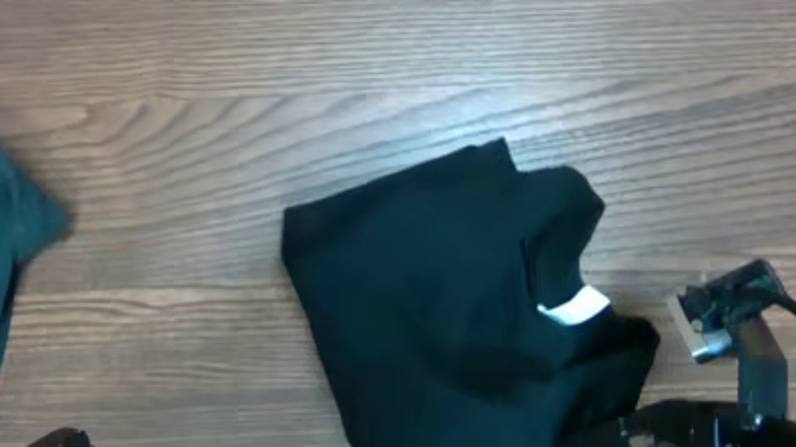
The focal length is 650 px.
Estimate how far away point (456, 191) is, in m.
0.426
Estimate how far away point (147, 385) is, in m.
0.422
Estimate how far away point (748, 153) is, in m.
0.439
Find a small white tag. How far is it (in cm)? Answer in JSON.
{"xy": [592, 301], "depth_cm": 41.6}
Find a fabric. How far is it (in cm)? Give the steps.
Position in the image: (432, 257)
Edge pixels: (346, 428), (642, 322)
Size in pixels = √((642 − 346)² + (428 − 322)²) = 314 px
Physical size ≈ 20.5 cm
Depth = focal length × physical size ÷ size in pixels = 650 × 20.5 ÷ 314 = 42.4 cm
